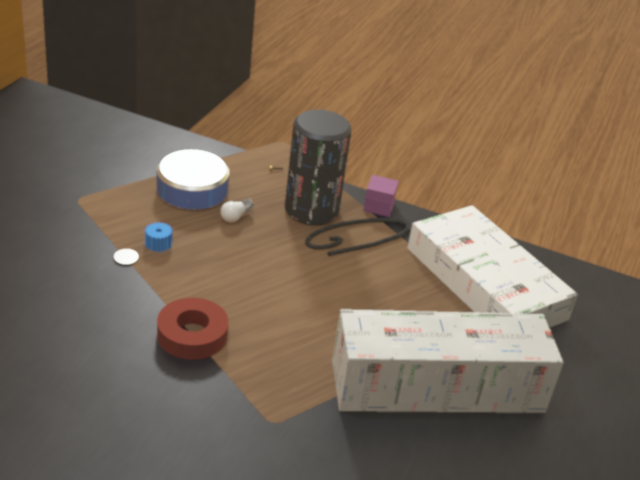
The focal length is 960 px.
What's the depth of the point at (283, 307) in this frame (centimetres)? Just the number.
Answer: 100.6
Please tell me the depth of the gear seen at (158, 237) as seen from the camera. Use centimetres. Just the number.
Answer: 104.7
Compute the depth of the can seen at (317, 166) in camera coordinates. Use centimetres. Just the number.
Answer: 107.6
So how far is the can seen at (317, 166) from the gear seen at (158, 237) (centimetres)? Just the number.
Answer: 19.3
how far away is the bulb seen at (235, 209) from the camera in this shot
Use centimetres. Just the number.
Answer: 110.2
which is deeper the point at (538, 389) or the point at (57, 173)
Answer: point at (57, 173)
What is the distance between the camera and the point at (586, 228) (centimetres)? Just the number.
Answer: 266.2
